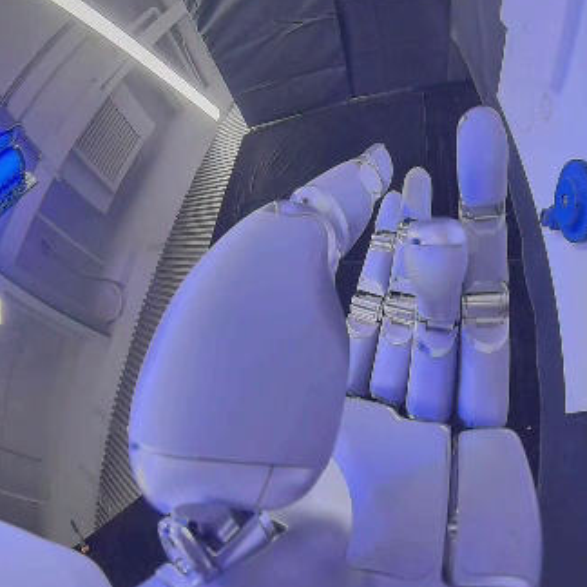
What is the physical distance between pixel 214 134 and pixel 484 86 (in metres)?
1.898

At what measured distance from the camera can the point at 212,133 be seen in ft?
5.906

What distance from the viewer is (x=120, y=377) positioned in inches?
50.87

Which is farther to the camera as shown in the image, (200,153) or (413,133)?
(200,153)

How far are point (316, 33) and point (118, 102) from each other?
1.635 metres

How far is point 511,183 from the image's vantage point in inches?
10.07

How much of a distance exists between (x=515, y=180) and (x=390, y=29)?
1.045 metres

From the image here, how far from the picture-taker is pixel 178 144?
6.160ft

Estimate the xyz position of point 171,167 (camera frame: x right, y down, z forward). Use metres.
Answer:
(-1.014, -0.785, 1.778)

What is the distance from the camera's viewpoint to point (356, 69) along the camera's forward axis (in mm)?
1028

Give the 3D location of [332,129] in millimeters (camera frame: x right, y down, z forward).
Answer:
(185, -653, 1105)

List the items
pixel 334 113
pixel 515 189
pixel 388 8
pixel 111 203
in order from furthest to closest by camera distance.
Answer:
pixel 111 203 > pixel 334 113 > pixel 388 8 > pixel 515 189

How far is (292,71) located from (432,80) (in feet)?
2.469

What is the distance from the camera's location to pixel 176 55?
2.083 metres

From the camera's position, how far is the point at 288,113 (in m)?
1.333

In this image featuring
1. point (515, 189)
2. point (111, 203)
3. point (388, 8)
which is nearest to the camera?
point (515, 189)

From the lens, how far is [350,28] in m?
0.883

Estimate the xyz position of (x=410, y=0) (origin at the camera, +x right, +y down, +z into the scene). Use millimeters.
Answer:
(498, -1037, 695)

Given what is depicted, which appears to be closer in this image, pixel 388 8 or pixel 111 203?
pixel 388 8

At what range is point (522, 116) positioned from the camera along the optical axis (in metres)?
0.194

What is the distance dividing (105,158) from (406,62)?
2.054 meters

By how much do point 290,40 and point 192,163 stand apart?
45.16 inches
